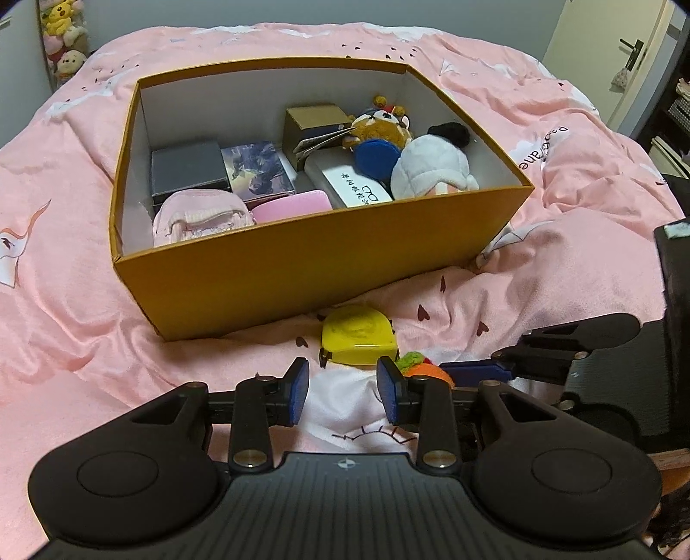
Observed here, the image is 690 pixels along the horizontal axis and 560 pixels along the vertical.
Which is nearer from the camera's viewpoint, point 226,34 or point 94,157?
point 94,157

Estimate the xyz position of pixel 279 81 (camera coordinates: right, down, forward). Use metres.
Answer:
(-0.061, -0.189, 0.246)

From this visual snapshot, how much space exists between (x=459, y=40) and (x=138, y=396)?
104.2 cm

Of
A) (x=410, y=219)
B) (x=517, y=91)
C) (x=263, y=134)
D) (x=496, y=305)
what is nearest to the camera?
(x=410, y=219)

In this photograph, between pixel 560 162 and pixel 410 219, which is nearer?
pixel 410 219

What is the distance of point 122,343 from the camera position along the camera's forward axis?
0.551 feet

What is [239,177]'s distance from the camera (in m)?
0.255

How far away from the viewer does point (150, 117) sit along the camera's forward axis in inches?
8.50

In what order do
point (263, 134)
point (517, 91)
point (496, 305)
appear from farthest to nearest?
point (517, 91), point (263, 134), point (496, 305)

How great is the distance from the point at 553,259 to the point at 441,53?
2.154ft

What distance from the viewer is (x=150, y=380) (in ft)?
0.532

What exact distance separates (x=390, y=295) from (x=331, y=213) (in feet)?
0.369

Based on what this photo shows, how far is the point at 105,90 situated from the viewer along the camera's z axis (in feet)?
0.941

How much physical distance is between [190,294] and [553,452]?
0.521 feet

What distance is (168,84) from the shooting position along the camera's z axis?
7.83 inches

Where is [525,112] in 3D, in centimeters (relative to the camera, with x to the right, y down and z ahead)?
(33.5, -32.8, 47.0)

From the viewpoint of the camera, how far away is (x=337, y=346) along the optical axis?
0.194 m

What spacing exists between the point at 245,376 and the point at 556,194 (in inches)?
14.73

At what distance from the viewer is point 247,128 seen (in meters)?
0.277

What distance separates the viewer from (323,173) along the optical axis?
270 millimetres

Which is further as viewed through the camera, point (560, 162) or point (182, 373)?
point (560, 162)

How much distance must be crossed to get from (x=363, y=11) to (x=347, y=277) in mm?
1698

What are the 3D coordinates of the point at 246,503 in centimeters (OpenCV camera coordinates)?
(-1.8, 3.9, 4.6)
